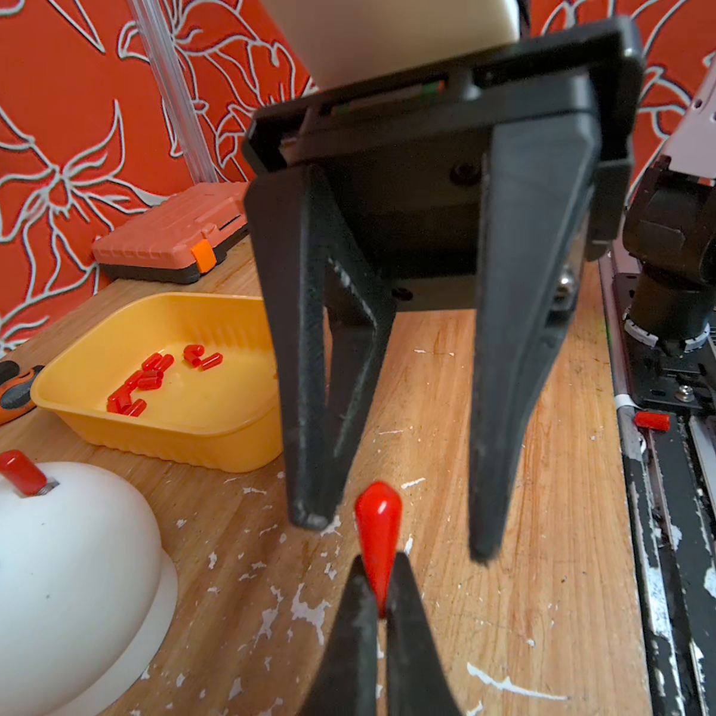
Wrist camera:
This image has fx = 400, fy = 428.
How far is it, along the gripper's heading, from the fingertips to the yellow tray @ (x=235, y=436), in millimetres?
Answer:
About 173 millimetres.
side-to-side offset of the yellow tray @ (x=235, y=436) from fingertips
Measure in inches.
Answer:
4.2 inches left, more or less.
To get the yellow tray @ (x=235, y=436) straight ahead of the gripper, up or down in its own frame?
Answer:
Go down.
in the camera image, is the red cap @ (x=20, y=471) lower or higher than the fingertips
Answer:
In the camera image, the red cap @ (x=20, y=471) appears higher than the fingertips.
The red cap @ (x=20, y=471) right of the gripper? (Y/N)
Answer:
N
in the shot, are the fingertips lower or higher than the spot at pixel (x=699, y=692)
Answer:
The fingertips are higher in the shot.
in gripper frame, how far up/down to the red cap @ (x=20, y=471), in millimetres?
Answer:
The gripper should go 50 millimetres down.
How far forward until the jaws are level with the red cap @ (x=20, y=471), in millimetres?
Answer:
85 millimetres forward.
